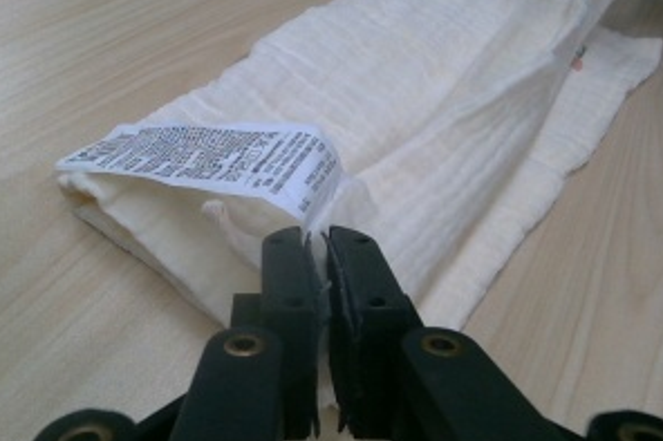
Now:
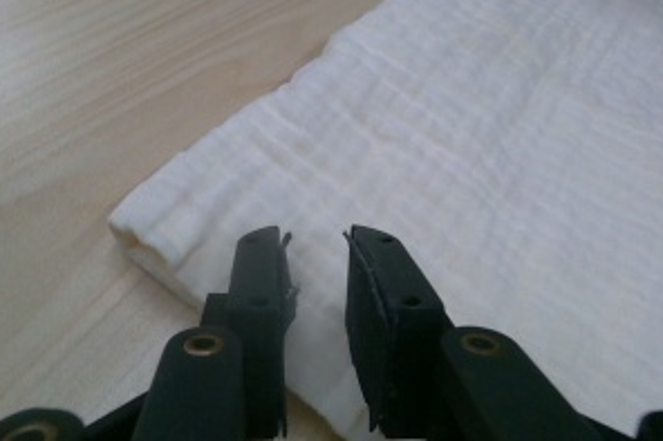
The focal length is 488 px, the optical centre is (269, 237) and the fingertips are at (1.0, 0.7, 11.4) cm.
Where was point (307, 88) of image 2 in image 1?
[229, 80]
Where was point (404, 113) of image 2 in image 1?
[310, 100]
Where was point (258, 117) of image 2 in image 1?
[186, 104]
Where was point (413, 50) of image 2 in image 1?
[322, 50]
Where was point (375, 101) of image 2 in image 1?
[285, 91]
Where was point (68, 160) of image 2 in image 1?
[37, 151]
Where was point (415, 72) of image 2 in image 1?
[322, 68]
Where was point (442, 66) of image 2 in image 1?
[347, 63]
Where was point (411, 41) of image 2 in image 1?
[321, 43]
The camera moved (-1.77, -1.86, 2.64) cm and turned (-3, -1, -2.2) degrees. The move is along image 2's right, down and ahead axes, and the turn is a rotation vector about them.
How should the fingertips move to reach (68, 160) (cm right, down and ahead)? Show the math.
Same point in image 1: (37, 151)
Lens distortion: small
With the camera's turn undone = (37, 151) rotated by (3, 1, 2.2) degrees = (49, 116)
Shift in y = 116 - 160 = -44 px
Pixels from centre = 116 - 237 = -121 px
Depth = (focal length * move down - pixels from centre * move ahead) / shift = (488 * (-1.86) - (-121) * 2.64) / (-44) = (-907.68 - (-319.44)) / (-44) = -588.24 / (-44) = 13.4 cm
Right of the camera = (x - centre x) * depth / focal length = (68 - 269) * 13.4 / 488 = -5.5 cm
Down from the camera = (y - centre y) * depth / focal length = (160 - 237) * 13.4 / 488 = -2.1 cm
Offset = (right, down, depth) - fingertips = (-5.5, -2.1, 13.4) - (1.0, 0.7, 11.4) = (-6.5, -2.8, 2.0) cm
Would the fingertips close on that exact spot? no
